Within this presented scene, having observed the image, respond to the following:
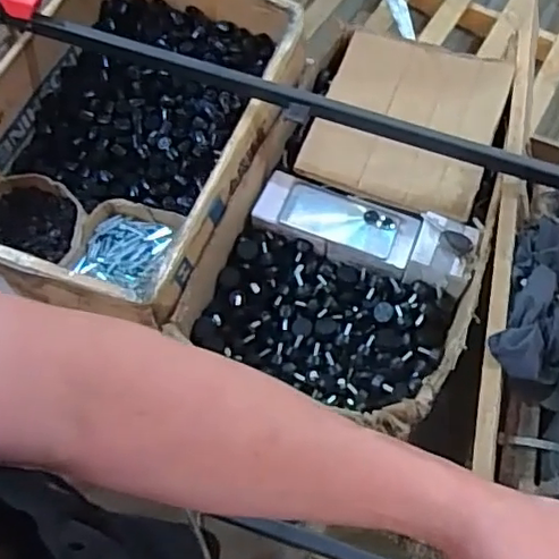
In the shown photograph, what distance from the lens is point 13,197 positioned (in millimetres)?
944

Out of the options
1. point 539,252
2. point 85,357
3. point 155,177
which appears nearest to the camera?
point 85,357

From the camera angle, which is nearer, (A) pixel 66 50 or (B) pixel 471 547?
(B) pixel 471 547

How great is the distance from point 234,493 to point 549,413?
1.395ft

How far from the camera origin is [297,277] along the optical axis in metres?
0.896

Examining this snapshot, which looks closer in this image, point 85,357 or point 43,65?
point 85,357

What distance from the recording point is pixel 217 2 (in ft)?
3.318

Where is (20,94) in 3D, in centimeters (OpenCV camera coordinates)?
(-36.6, -26.5, 95.2)

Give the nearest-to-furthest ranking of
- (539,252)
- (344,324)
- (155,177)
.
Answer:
(539,252) < (344,324) < (155,177)

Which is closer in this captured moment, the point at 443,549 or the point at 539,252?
the point at 443,549

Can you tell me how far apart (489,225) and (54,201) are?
0.599 m

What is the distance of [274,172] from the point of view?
94.3cm

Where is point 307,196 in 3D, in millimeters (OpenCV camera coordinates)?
(42, -120, 940)

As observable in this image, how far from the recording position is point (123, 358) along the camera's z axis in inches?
15.99

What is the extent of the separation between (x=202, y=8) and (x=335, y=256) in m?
0.463

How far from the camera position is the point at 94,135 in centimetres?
99.7

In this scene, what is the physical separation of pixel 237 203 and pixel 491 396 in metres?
0.399

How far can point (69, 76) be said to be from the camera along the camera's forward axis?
3.354 feet

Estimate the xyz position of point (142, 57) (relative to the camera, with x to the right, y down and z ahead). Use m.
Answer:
(-0.181, -0.296, 0.868)

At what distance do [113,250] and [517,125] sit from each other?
22.99 inches

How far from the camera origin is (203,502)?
427 mm

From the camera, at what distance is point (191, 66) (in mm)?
848

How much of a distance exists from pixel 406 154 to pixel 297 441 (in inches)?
23.22
